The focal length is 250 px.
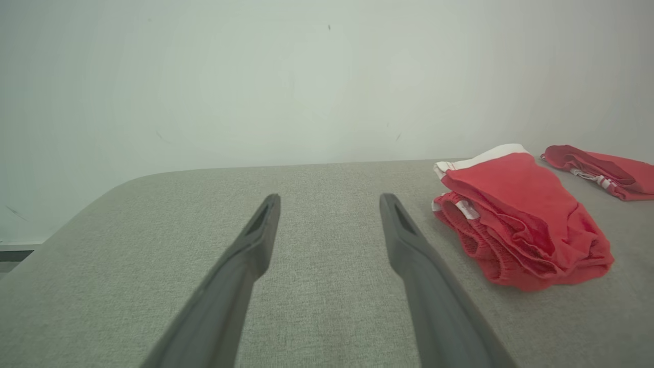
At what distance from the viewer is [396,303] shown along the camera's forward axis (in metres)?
0.217

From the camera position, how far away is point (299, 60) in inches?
21.77

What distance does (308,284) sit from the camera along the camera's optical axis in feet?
0.761

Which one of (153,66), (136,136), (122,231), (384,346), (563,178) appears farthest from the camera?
(136,136)

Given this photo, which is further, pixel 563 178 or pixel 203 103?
pixel 203 103

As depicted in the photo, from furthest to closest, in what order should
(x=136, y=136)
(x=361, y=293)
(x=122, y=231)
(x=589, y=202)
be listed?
(x=136, y=136) → (x=589, y=202) → (x=122, y=231) → (x=361, y=293)

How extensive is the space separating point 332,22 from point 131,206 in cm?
52.4

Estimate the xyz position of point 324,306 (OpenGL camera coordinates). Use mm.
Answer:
(-3, -99, -214)

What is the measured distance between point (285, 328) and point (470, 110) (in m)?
0.700

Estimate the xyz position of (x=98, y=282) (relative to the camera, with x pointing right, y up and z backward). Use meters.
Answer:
(-0.229, -0.088, -0.234)

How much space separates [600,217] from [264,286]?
0.449 meters

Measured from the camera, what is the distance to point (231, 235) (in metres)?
0.288

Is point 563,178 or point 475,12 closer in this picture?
point 563,178

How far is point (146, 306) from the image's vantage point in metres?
0.212

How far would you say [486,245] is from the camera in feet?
0.763

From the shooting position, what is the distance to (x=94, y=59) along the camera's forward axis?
1.648ft

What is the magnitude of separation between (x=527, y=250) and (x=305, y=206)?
242mm

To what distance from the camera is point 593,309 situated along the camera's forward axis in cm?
20.9

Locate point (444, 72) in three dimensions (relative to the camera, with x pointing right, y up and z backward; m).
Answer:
(0.288, 0.302, -0.599)

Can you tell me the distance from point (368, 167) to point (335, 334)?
1.035 feet

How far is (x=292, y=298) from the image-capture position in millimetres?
221

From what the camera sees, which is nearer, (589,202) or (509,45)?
(589,202)

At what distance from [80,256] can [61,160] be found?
52.4 cm
